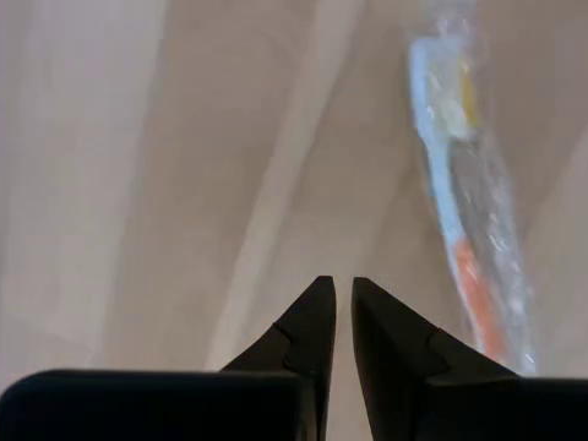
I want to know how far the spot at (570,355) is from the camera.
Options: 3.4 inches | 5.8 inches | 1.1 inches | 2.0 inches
5.8 inches
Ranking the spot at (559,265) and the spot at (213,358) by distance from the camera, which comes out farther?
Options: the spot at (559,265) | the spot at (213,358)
the spot at (213,358)
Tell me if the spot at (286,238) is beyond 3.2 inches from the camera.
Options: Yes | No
Yes
